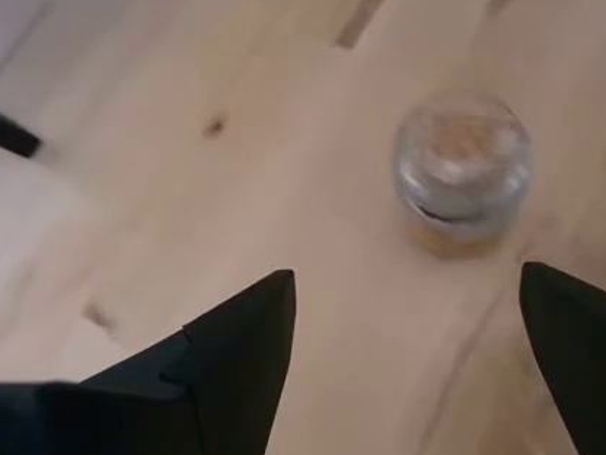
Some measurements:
Operator: Horizontal and vertical move so the jaws point at the jar at (465, 174)? In inches, please. Digits only. Use signs: + is right and up.
Robot: [0.7, 0.8]
Operator: What is the distance between the camera and the jar at (465, 174)? In inches, please. Digits only.
Robot: 5.1
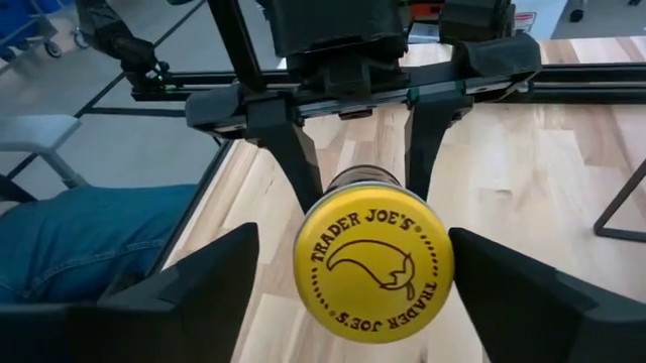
Operator: What is the distance between the camera and the yellow jar? In inches, please. Digits only.
Robot: 3.7
